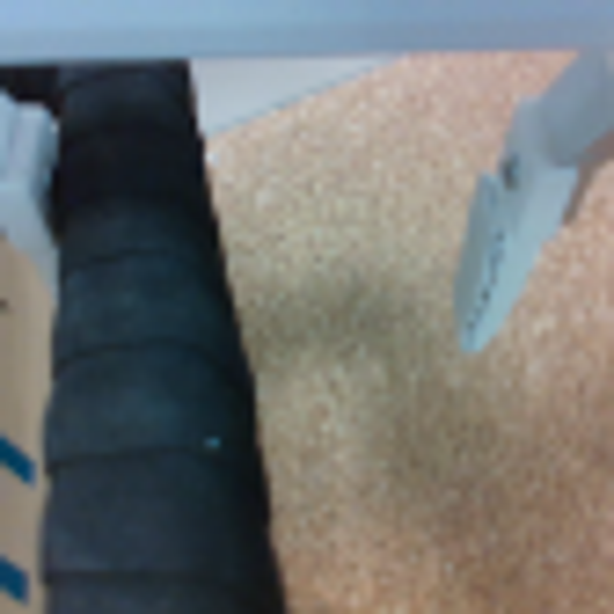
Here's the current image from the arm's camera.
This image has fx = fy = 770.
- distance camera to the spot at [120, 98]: 14.5 cm.
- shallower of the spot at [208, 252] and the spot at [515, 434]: The spot at [208, 252].
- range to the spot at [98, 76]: 15.1 cm.
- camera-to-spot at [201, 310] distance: 11.8 cm.
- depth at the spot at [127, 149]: 13.7 cm.
